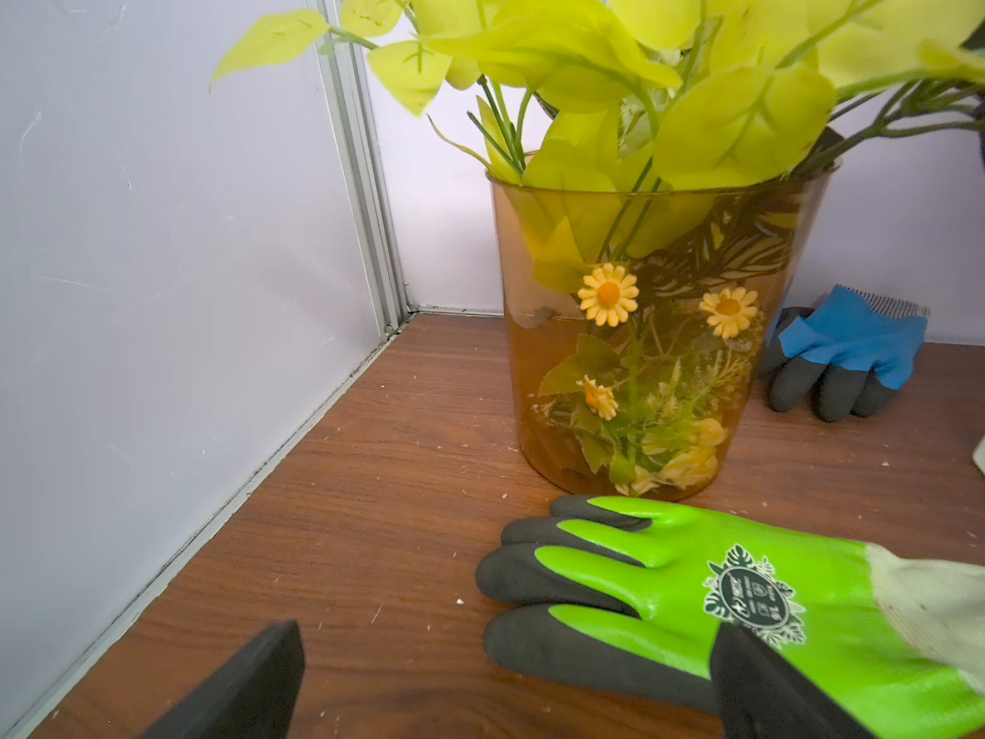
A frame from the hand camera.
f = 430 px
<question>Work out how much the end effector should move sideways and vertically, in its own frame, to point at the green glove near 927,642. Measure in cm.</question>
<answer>Right by 17.7 cm and down by 7.7 cm</answer>
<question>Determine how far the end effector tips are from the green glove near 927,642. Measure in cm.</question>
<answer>Around 19.9 cm</answer>
